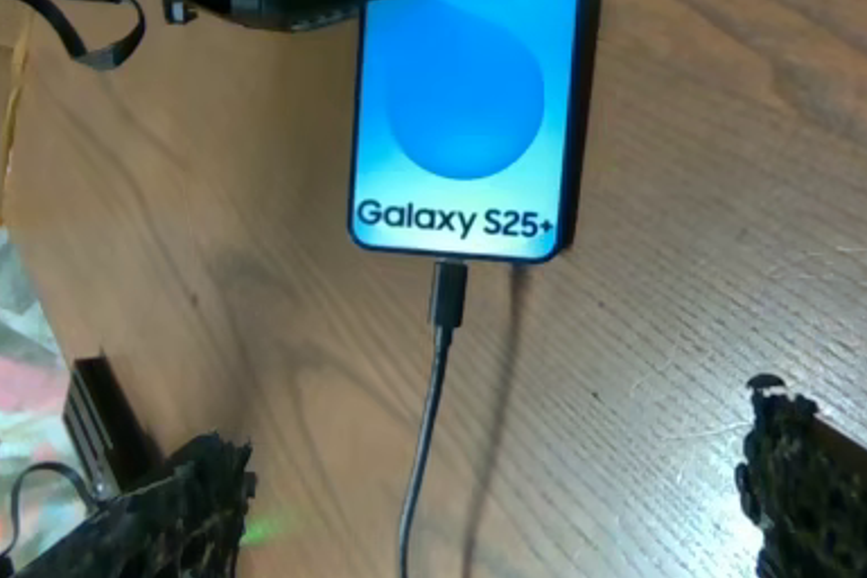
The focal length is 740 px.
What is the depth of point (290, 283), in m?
0.385
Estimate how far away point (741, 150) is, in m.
0.212
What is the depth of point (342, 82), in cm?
35.5
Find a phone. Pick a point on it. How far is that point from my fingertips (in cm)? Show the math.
Where the fingertips would meet: at (463, 482), depth ≈ 9.5 cm
Phone: at (475, 73), depth ≈ 24.5 cm
Ahead = object depth − fingertip depth = 24.5 − 9.5 = 15.0 cm
Right of the fingertips ≈ 0.4 cm
Down from the fingertips ≈ -8.1 cm
Distance = √(ahead² + right² + down²) = √(15.0² + 0.4² + (-8.1)²) = 17.1 cm
